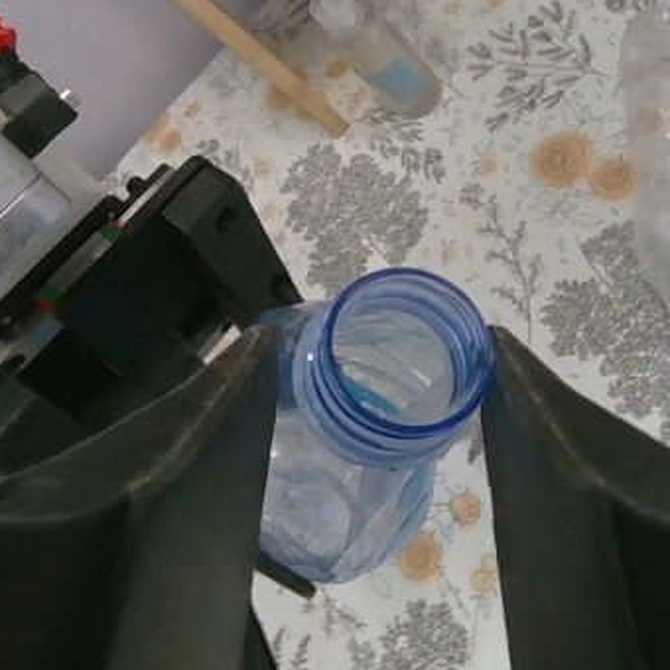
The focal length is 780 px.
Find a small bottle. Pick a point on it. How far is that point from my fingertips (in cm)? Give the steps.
Where the fingertips would meet: pixel (379, 343), depth ~ 14.9 cm
Small bottle: pixel (389, 66), depth ~ 52.8 cm
Forward = object depth - fingertip depth = 52.8 - 14.9 = 37.9 cm
Right of the fingertips ~ 0.3 cm
Down from the fingertips ~ -14.0 cm
Total distance = sqrt(forward**2 + right**2 + down**2) = sqrt(37.9**2 + 0.3**2 + (-14.0)**2) = 40.4 cm
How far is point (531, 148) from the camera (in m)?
0.509
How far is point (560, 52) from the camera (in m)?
0.526
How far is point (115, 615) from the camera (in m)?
0.047
